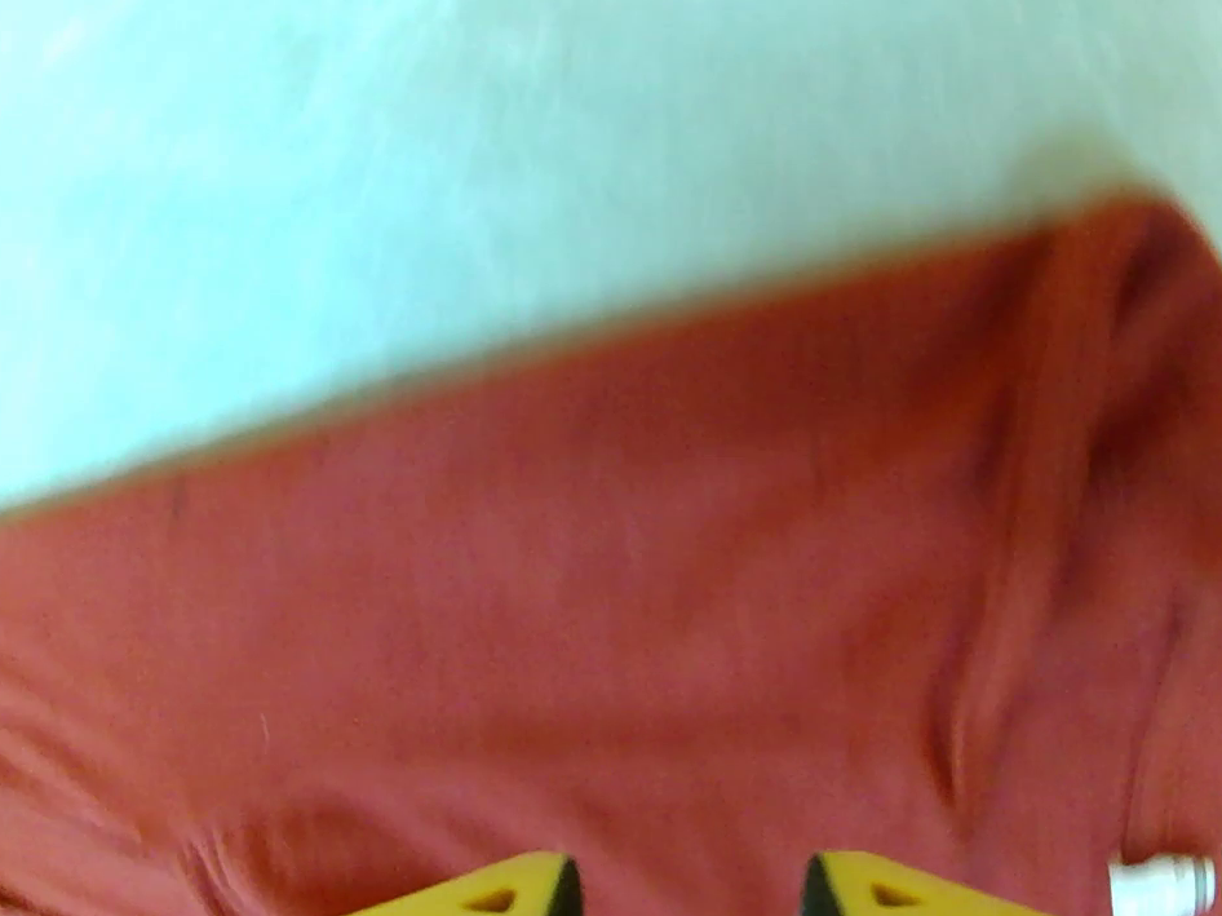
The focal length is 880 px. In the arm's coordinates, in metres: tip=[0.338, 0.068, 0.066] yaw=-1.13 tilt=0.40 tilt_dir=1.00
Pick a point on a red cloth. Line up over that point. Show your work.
Red cloth: pixel (929, 563)
Spot straight below the gripper: (759, 653)
Error right in the picture: about 0.030 m
Error up in the picture: about 0.018 m
Picture right, in the arm's axes = (cos(yaw), sin(yaw)) = (cos(-1.13), sin(-1.13)) = (0.427, -0.904)
Picture up, in the arm's axes = (-sin(yaw), cos(yaw)) = (0.904, 0.427)
Move = error right * picture right + error up * picture up = 0.030 * (0.427, -0.904) + 0.018 * (0.904, 0.427) = (0.029, -0.019) m
Goal = tip + move = (0.338, 0.068) + (0.029, -0.019) = (0.367, 0.049) m
Distance to move = sqrt(0.029^2 + (-0.019)^2) = 0.035 m
Lined up to begin with (within 0.02 m)? 0.035 >= 0.02, so no
